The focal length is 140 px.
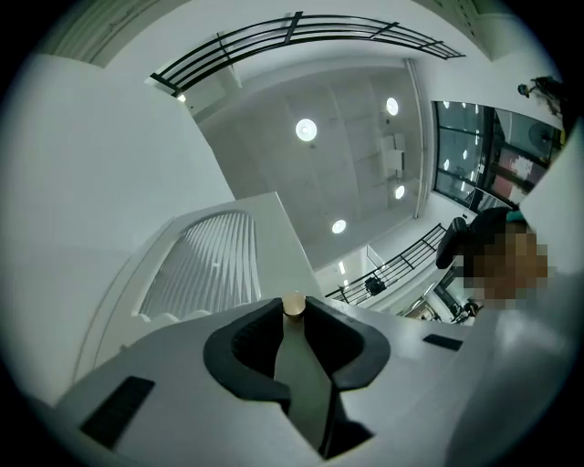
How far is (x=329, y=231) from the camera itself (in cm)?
556.6

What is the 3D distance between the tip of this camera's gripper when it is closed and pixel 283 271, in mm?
41

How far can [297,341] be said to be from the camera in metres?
0.094

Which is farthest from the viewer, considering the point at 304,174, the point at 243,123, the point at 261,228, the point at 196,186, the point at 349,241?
the point at 349,241

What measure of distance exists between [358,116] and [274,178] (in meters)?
3.522

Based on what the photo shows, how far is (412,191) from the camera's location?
4947 mm

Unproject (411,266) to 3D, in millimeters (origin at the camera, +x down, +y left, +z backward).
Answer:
(1248, -4282, -3928)

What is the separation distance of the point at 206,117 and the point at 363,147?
476.8 centimetres

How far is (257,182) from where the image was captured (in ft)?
14.203

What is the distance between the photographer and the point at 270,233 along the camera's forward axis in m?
0.190

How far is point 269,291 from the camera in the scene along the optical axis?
0.133 metres

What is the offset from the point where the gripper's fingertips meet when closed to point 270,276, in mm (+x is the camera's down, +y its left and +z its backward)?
(-5, 31, -33)

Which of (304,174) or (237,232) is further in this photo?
(304,174)

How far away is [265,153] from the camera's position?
3.891m

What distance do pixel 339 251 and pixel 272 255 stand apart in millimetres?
6157

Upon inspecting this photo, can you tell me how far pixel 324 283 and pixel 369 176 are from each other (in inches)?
201.01

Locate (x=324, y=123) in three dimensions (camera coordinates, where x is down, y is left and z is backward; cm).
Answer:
(-337.5, -100.8, -357.8)

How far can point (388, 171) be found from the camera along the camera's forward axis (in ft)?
14.594

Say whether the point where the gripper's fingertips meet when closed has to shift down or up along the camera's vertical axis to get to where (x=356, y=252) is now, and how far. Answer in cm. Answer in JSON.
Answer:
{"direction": "down", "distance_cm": 85.7}

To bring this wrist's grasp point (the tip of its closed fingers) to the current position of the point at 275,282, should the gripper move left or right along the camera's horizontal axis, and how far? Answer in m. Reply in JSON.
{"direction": "left", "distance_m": 0.026}

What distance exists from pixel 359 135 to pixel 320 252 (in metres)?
4.702

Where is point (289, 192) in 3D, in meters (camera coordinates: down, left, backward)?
(-1.350, 0.077, -4.648)

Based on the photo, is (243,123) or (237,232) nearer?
(237,232)

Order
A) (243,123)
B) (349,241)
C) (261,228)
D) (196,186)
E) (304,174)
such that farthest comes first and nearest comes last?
(349,241) > (304,174) > (243,123) > (196,186) > (261,228)

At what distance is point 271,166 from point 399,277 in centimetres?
583.7

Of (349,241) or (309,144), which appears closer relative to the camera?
(309,144)

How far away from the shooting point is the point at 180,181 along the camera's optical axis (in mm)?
766
